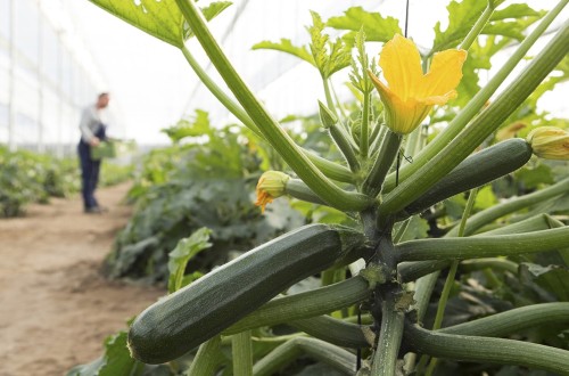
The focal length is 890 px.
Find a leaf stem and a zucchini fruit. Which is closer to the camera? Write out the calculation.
Leaf stem: at (249, 123), depth ≈ 77.1 cm
Zucchini fruit: at (238, 291), depth ≈ 69.7 cm
Depths: 69.7 < 77.1
Closer to the camera: zucchini fruit
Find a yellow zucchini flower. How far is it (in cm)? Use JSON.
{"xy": [414, 83], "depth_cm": 69.7}
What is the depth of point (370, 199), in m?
0.744
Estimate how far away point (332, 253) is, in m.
0.726
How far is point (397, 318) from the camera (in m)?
0.721
